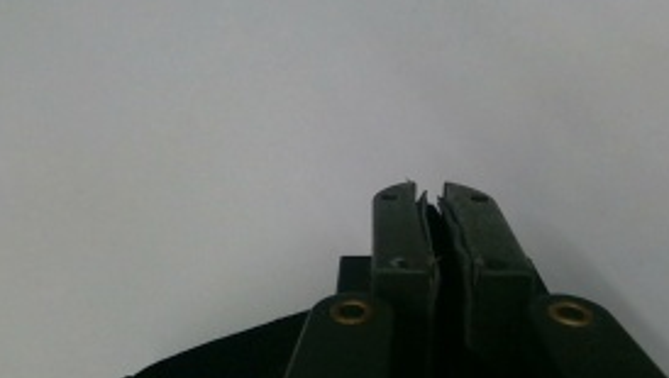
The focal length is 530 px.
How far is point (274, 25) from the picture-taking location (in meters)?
0.204

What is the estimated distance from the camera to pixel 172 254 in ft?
0.551

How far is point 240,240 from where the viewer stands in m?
0.166

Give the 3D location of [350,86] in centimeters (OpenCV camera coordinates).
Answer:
(0.6, -3.6, 18.4)

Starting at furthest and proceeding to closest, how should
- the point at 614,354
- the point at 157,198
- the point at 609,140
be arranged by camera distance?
the point at 157,198 > the point at 609,140 > the point at 614,354

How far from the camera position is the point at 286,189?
0.560 feet

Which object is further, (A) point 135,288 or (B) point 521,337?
(A) point 135,288

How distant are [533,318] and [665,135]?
11.8 cm

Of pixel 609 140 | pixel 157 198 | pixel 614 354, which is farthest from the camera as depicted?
pixel 157 198

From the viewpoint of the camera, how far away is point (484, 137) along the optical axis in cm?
16.5

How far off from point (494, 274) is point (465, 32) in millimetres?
133

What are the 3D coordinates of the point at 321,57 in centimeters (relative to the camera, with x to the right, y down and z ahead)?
(-0.4, -4.8, 19.3)

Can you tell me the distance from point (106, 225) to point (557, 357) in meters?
0.155

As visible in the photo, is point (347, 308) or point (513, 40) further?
point (513, 40)

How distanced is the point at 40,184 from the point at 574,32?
0.192m

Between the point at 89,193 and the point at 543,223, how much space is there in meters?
0.147

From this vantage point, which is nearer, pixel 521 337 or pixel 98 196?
pixel 521 337

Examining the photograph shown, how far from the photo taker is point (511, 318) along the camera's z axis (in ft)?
0.242

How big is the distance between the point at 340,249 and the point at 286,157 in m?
0.038

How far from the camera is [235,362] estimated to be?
0.226ft

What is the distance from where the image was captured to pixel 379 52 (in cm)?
18.9

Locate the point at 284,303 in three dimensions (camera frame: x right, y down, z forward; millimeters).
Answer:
(-14, 33, 154)

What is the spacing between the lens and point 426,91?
0.177 m
